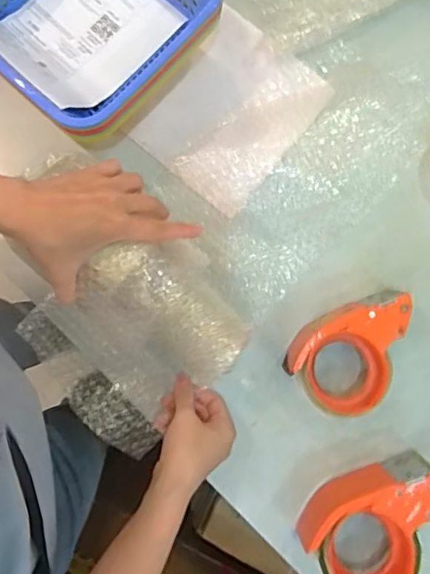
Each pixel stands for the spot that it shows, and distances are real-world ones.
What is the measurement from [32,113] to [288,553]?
56.0 centimetres

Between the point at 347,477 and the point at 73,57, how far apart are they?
53.9 centimetres

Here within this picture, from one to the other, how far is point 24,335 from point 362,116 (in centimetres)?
44.5

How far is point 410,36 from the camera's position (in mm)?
611

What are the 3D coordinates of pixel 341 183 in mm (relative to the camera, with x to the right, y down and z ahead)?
(140, -118, 584)

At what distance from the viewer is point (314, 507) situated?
608mm

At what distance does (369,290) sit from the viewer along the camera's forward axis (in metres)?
0.609

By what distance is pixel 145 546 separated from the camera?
46.5 cm

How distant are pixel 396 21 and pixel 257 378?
0.451 meters

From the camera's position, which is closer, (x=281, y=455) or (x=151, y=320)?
(x=151, y=320)

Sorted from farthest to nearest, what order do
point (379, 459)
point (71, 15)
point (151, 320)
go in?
point (379, 459) > point (71, 15) > point (151, 320)

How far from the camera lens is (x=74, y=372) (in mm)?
577

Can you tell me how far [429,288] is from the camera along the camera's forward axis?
2.031 feet

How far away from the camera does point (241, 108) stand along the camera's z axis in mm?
599

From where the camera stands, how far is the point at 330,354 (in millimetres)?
617

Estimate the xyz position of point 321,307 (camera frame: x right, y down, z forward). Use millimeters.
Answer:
(117, 18, 609)

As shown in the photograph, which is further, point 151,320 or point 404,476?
point 404,476

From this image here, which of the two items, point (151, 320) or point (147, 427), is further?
point (147, 427)

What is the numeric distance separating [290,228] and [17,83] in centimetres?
32.6

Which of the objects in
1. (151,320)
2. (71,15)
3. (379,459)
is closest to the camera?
(151,320)

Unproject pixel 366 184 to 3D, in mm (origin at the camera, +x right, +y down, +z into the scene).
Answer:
(169, -117, 588)

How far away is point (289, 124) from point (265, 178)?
0.070 meters

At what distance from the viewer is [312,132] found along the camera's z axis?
59.0 cm
